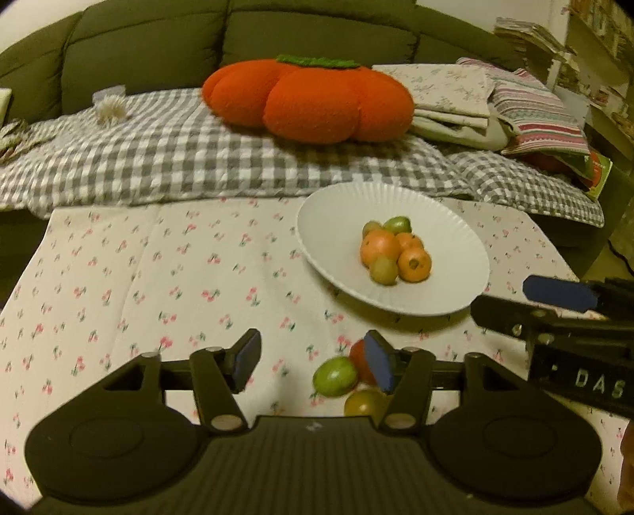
### Is the point at column 401, row 502 more than 0.6 in from where the picture was taken? Reply YES or NO.
YES

### Is the point at column 449, row 319 more than 19 in from where the picture was taken? Reply YES or NO.
NO

### Is the point at column 208, row 257 more than 7 in from where the picture was taken? Reply YES or NO.
YES

### Is the point at column 510, row 262 more than 20 in from where the picture was taken? Reply YES or NO.
NO

